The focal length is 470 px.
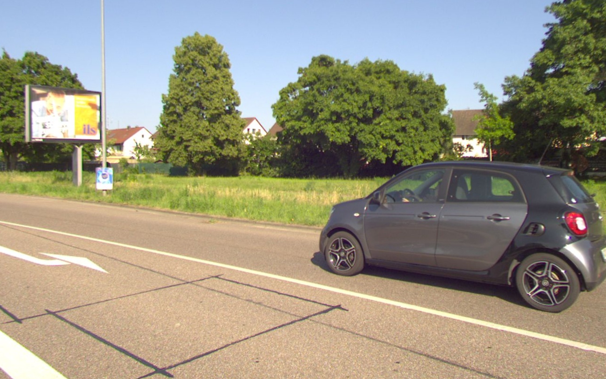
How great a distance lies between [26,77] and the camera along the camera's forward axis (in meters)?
55.6

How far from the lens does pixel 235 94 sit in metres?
50.1

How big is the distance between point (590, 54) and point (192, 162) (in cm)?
3955

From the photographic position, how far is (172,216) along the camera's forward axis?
14.6 metres

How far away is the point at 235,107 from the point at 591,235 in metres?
48.1

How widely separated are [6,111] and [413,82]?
44551 millimetres

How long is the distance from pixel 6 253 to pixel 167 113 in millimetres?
40666

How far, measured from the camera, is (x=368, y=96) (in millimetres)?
34705

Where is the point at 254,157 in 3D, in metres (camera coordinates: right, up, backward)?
(-5.63, 3.64, -53.83)

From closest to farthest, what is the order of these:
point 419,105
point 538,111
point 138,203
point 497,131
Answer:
point 138,203 < point 497,131 < point 419,105 < point 538,111

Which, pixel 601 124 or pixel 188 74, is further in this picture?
pixel 188 74

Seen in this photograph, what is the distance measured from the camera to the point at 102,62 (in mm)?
19422

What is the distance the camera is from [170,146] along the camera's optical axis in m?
47.7

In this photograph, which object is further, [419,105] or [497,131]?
[419,105]

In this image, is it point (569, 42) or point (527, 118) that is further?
point (527, 118)

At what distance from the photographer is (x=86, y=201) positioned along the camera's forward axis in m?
18.8

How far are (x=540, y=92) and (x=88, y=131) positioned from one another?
28649 mm

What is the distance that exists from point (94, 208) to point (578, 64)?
31769 mm

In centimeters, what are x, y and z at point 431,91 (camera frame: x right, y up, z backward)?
(1012, 748, -3646)

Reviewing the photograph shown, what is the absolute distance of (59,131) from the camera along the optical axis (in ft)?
80.2

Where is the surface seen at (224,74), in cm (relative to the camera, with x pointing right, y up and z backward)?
(-836, 1186, -4899)

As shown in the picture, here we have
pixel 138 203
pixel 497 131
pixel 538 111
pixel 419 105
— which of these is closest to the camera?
pixel 138 203

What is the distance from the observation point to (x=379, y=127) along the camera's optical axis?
35.9 metres
